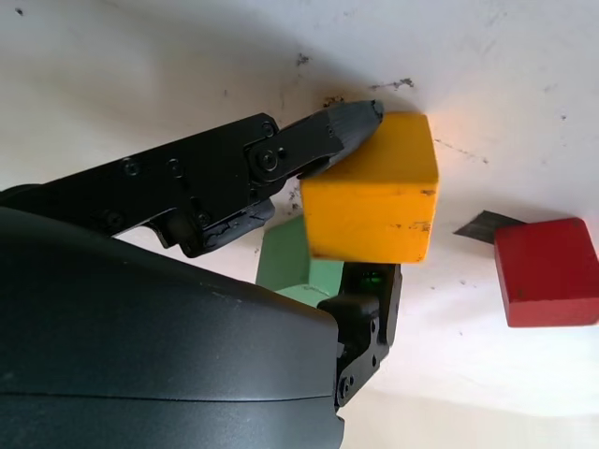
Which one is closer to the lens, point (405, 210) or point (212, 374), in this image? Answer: Point (212, 374)
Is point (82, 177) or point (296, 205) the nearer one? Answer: Point (82, 177)
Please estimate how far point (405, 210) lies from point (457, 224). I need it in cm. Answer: 11.7 cm
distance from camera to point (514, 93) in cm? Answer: 14.6 cm
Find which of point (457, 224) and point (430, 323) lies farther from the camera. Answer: Point (430, 323)
